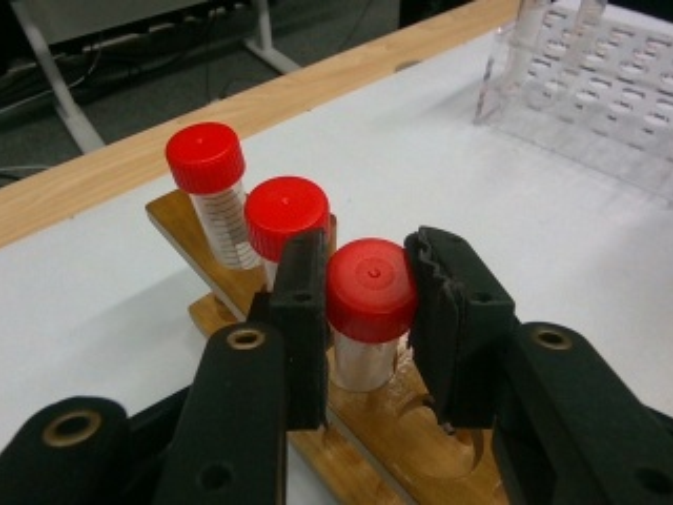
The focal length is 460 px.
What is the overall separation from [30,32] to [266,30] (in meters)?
0.76

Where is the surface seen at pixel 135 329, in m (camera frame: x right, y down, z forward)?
(-0.108, 0.041, 0.242)

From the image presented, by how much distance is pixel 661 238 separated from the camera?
11.21 inches

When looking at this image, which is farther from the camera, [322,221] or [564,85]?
[564,85]

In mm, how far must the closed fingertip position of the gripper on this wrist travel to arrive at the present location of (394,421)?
39

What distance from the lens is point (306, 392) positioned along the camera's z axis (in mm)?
76

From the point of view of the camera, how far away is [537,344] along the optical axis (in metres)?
0.07

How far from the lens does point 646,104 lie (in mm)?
282

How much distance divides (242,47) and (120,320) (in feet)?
6.09

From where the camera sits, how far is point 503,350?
0.07 m

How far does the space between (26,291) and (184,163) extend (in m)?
0.20

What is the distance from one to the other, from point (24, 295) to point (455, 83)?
372 mm

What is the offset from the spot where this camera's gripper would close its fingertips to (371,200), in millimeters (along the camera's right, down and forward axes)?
(16, -42, 195)

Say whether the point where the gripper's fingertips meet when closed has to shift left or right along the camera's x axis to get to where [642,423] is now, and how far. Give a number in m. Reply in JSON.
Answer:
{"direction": "right", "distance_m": 0.028}

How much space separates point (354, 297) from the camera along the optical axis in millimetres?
82

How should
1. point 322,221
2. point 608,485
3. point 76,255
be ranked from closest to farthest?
1. point 608,485
2. point 322,221
3. point 76,255

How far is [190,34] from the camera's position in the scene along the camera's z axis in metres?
1.94

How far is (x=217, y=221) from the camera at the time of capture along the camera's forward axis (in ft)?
0.46

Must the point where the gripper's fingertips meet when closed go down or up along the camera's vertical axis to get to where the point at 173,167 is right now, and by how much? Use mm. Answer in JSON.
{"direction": "up", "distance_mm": 31}

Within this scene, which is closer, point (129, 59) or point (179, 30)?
point (129, 59)

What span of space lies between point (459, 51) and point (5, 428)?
1.532 feet

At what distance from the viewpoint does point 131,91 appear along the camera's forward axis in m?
1.64

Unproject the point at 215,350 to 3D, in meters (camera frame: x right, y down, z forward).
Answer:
(-0.017, 0.014, 0.065)

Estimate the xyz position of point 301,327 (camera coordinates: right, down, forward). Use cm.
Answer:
(-0.6, 1.2, 7.2)

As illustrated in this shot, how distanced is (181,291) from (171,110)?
1462 millimetres

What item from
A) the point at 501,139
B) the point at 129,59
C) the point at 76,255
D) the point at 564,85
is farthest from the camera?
the point at 129,59

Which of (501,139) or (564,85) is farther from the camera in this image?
(501,139)
